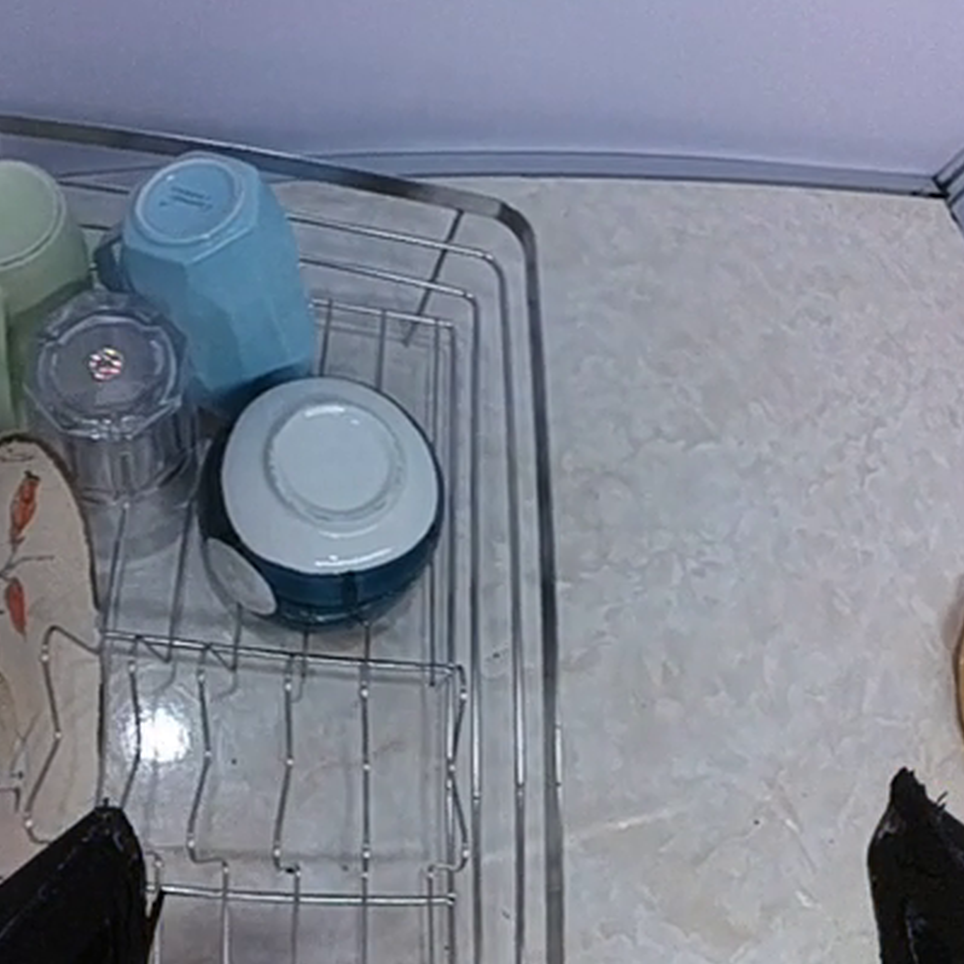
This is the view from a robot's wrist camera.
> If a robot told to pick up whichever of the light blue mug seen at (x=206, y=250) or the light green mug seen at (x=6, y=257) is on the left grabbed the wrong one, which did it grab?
the light blue mug
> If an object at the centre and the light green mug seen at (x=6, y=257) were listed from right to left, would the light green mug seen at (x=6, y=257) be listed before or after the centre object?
after
